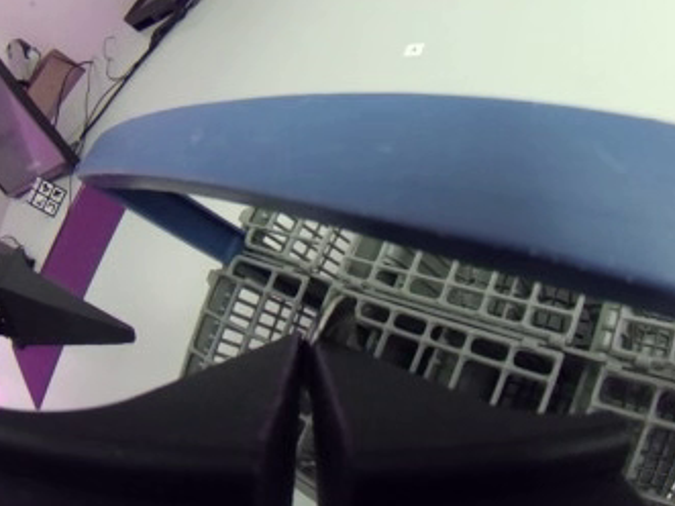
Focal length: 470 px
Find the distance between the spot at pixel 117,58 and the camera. 101.6 centimetres.
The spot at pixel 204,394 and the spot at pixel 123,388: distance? It's about 44.3 centimetres.
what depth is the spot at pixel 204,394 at Roughly 6.1 centimetres from the viewpoint.
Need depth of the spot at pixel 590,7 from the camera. It's roughly 28.6 centimetres from the lens.
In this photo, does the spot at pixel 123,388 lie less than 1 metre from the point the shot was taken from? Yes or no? yes
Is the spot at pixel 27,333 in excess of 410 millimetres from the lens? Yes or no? no
